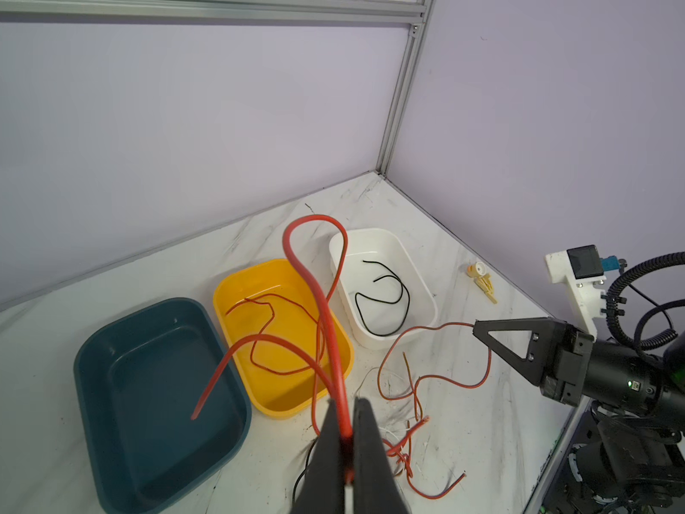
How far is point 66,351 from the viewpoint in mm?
457

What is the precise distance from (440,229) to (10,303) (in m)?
0.882

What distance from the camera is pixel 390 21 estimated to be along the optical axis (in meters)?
0.621

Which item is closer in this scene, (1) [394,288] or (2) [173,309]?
(2) [173,309]

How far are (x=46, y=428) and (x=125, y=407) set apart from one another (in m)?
0.089

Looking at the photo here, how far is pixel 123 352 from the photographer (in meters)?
0.454

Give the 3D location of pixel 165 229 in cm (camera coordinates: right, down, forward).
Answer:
(-36.8, -5.4, 61.6)

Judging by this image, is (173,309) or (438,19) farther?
(438,19)

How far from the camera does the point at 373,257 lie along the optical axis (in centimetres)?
67.0

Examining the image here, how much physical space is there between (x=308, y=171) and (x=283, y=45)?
286 millimetres

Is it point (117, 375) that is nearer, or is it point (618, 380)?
point (618, 380)

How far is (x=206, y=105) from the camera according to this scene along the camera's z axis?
20.29 inches

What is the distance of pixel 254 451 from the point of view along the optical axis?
16.15 inches

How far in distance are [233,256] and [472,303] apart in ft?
1.736

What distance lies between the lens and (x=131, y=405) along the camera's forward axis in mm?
420

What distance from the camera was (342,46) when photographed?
2.000ft

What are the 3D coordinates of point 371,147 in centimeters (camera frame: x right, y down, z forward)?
(9.1, -31.4, 87.8)

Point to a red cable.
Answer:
(320, 297)

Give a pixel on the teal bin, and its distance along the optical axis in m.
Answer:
(147, 364), 0.457 m
